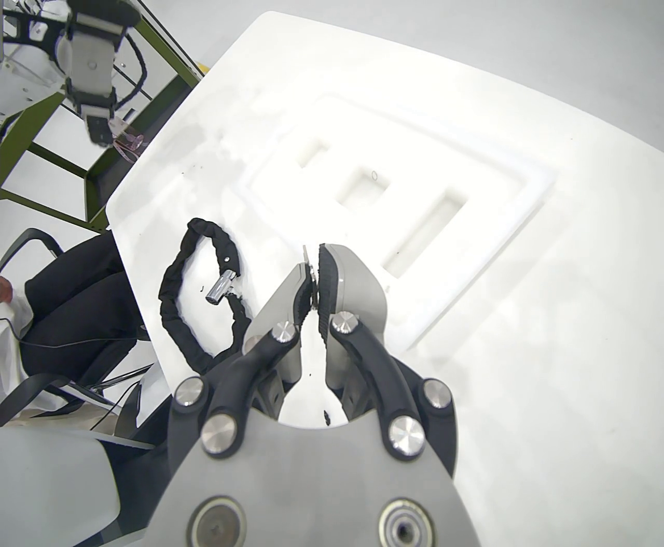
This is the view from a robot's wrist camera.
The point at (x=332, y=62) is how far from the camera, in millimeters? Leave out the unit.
391
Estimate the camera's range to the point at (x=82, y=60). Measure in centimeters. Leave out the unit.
22.6
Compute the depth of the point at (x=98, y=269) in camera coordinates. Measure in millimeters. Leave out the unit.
663
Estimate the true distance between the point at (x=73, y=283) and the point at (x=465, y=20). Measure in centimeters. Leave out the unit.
182.3
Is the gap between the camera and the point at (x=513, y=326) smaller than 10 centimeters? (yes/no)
No.
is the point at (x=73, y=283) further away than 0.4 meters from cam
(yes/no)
Yes.
